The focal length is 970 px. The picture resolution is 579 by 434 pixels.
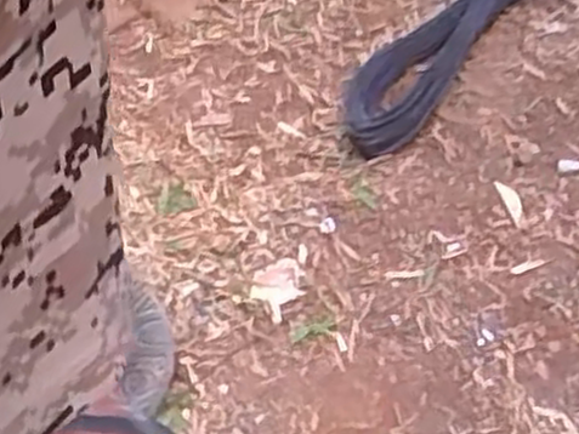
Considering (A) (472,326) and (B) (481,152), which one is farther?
(B) (481,152)

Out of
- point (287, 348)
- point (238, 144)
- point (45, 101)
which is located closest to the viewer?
point (45, 101)

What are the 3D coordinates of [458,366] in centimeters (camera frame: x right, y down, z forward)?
(14.0, 12.4, 81.7)

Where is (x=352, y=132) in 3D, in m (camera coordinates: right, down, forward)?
(0.061, -0.083, 0.954)

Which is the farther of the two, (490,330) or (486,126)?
(486,126)

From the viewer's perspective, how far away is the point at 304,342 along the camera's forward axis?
2.719ft

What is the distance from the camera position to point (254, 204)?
0.917m

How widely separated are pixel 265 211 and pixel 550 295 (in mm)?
266

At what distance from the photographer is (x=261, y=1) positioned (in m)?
1.057

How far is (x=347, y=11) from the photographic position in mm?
1054

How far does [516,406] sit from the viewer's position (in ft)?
2.628

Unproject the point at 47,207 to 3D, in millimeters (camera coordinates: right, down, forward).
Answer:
(-66, -2, 261)

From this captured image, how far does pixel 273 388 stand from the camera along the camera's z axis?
804mm

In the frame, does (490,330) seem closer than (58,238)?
No

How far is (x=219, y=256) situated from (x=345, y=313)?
127mm

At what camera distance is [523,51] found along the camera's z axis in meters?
1.074

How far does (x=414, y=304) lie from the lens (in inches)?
33.87

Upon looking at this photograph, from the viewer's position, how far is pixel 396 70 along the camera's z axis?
101.7cm

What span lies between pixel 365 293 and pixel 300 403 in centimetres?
12.0

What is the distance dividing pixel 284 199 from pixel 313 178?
38 mm

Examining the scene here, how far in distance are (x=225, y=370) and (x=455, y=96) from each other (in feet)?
1.269

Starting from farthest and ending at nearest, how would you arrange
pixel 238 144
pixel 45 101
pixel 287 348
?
pixel 238 144
pixel 287 348
pixel 45 101

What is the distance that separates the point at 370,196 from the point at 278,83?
16.7cm
